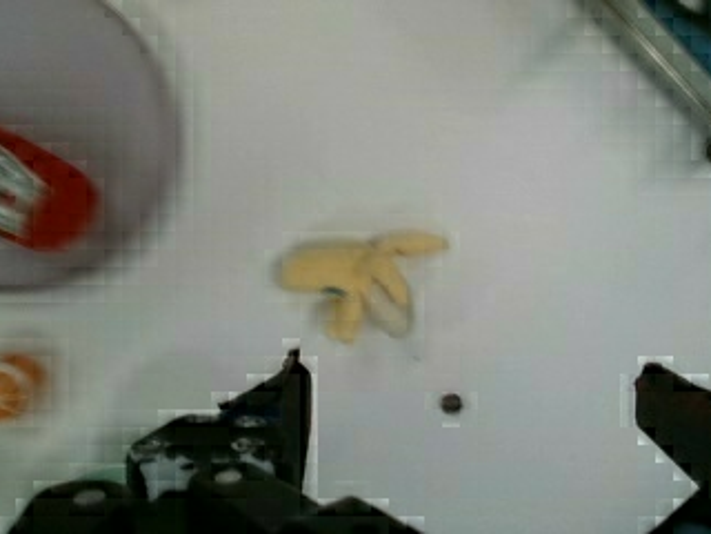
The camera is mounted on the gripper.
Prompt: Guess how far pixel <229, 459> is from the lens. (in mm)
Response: Looks like 107mm.

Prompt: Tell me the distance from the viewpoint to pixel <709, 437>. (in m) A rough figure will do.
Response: It's about 0.14m away.

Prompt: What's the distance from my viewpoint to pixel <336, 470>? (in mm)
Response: I'd say 502mm.

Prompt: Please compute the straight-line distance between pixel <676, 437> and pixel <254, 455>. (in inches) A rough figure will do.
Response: 4in

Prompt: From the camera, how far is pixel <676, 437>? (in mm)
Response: Close to 153mm.

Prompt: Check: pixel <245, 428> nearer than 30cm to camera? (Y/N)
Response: Y

